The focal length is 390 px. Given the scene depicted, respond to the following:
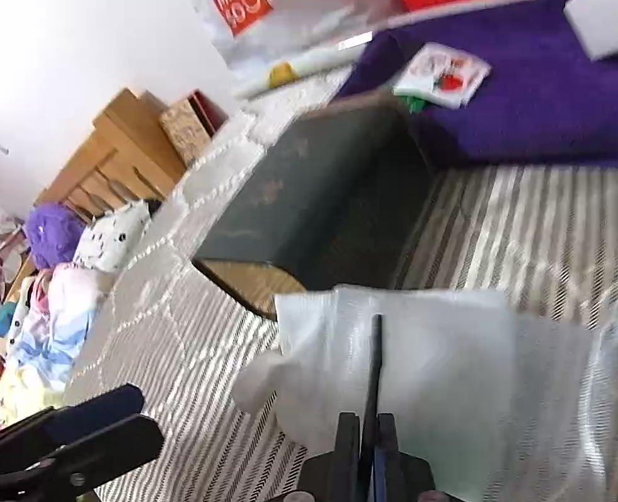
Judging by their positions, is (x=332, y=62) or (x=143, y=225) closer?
(x=332, y=62)

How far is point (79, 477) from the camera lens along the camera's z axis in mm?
103

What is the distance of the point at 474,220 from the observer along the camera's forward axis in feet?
0.621

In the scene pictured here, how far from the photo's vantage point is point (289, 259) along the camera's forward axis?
15.0 centimetres

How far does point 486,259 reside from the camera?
17.0 centimetres

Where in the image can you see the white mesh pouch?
(421, 363)

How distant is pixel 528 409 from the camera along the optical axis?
11.7cm

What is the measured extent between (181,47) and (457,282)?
814mm

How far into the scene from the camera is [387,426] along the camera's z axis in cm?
9.9

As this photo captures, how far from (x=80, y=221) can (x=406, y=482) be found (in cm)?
192.0

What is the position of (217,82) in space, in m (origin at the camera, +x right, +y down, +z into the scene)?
(-0.210, -0.380, 0.794)

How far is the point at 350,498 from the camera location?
0.069m

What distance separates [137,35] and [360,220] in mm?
865

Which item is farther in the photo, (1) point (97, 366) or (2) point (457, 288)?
(1) point (97, 366)

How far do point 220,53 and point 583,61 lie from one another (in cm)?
47.7

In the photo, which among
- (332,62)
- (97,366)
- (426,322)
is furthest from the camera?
(332,62)

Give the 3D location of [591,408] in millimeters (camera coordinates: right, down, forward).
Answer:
(100, 53, 103)

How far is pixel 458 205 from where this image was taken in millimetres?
202
